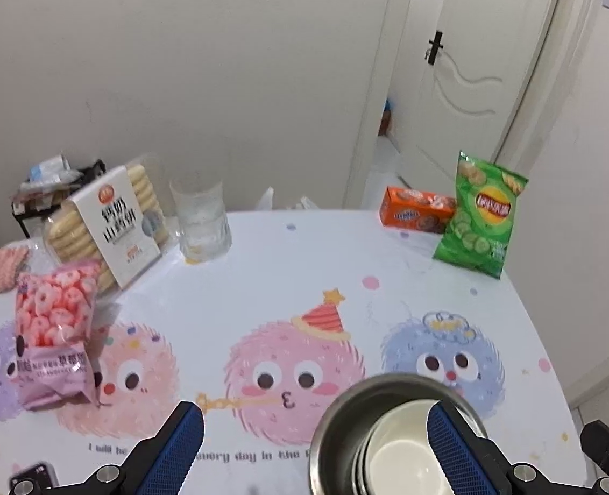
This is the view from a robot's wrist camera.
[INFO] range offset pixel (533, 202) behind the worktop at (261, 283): 708 mm
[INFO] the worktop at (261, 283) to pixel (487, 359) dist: 323 mm
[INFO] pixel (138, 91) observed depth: 841 mm
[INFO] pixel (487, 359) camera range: 379 mm
